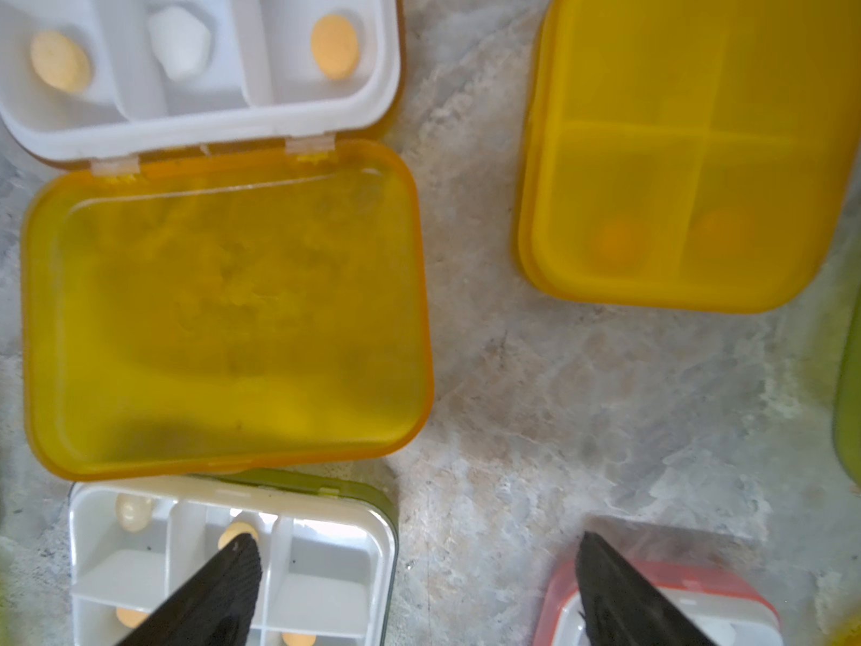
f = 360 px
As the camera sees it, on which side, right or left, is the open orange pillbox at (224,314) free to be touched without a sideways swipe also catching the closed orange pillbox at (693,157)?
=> Left.
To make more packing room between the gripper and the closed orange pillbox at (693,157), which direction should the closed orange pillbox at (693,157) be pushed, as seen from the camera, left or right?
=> Right.
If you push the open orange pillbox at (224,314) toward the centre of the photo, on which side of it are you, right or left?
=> Left.
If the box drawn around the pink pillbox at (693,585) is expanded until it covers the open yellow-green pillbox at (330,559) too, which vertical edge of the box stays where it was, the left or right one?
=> Right.
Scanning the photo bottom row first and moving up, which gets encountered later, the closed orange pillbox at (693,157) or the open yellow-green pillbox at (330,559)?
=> The closed orange pillbox.
